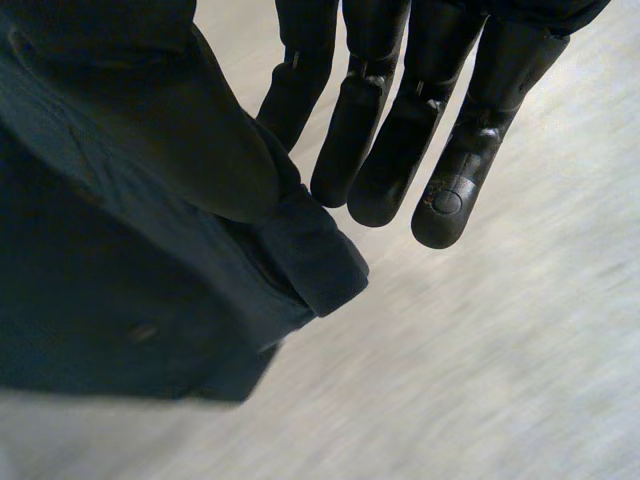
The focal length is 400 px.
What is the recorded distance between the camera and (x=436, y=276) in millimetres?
587

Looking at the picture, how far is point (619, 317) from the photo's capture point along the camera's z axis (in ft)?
2.011

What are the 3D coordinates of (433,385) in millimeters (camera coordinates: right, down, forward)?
(164, 209, 550)

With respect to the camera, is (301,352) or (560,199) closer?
(301,352)

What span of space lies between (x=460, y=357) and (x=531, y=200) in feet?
0.925

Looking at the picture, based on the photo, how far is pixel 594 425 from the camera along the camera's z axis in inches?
22.21

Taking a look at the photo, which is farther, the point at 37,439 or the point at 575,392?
the point at 575,392

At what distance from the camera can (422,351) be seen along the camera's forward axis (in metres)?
0.560

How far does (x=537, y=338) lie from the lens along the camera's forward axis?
58.6 cm

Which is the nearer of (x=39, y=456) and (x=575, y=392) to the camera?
(x=39, y=456)

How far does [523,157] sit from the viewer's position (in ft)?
2.133

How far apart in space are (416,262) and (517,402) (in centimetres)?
24.5

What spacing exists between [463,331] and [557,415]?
0.179 m

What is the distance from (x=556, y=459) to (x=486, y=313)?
0.717 ft

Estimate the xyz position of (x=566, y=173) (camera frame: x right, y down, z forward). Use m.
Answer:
(0.418, -0.106, 0.654)

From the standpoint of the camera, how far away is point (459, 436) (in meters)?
0.537

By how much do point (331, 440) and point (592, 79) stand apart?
731 millimetres

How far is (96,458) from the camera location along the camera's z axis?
1.552 feet

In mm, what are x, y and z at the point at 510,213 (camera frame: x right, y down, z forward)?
(310, -37, 628)

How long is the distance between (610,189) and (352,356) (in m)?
0.522

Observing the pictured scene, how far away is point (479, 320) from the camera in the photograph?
1.904 feet
